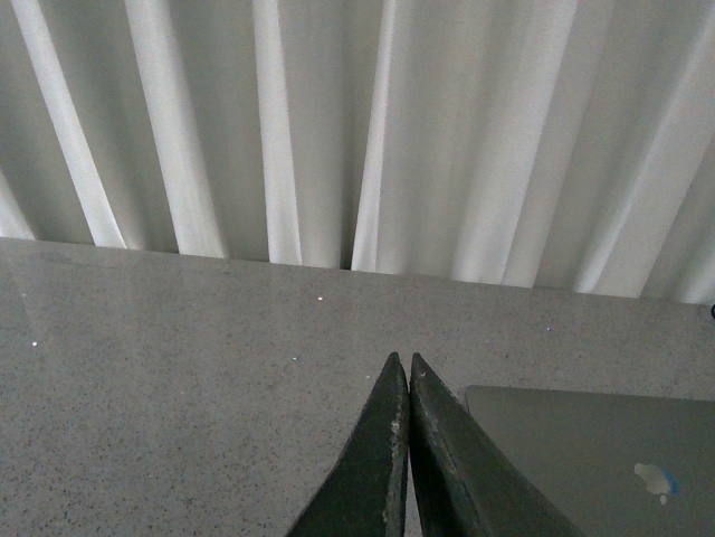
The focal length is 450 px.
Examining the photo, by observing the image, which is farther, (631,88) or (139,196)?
(139,196)

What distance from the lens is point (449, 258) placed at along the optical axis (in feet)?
2.27

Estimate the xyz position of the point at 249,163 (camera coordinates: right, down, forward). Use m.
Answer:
(-0.151, -0.158, 0.629)

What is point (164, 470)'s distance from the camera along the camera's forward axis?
383 mm

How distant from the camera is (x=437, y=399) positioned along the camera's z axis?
81 millimetres

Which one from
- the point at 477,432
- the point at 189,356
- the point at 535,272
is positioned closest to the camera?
the point at 477,432

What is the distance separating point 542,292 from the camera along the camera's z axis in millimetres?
658

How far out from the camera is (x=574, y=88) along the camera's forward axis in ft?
1.64

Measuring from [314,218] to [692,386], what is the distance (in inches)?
19.91

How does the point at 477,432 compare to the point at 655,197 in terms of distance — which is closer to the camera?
the point at 477,432

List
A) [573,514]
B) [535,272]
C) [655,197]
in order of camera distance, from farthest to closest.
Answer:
1. [535,272]
2. [655,197]
3. [573,514]

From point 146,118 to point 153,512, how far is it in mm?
494

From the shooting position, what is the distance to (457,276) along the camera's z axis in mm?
691

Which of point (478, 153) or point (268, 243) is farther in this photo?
point (268, 243)

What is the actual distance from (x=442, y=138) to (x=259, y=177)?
26.0 cm

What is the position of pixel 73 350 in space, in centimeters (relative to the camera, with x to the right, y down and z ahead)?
(-32.4, 8.5, 50.5)

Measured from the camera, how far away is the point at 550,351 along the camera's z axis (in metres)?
0.55

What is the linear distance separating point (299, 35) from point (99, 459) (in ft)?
1.55

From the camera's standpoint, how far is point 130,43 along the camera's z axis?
55.1 cm

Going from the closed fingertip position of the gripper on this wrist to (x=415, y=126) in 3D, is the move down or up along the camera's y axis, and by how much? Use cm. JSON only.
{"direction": "up", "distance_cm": 20.8}

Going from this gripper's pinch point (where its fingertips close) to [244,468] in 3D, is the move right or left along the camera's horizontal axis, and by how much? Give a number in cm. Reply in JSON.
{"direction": "left", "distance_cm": 10.8}

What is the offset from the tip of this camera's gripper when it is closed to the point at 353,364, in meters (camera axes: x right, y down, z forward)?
(-0.013, 0.079, 0.407)

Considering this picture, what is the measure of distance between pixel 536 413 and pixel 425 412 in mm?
425

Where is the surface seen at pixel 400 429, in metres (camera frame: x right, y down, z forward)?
(0.007, 0.026, 0.074)

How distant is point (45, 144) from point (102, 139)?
11.7cm

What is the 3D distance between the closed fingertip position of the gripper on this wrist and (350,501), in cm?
4.4

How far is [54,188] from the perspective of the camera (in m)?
0.69
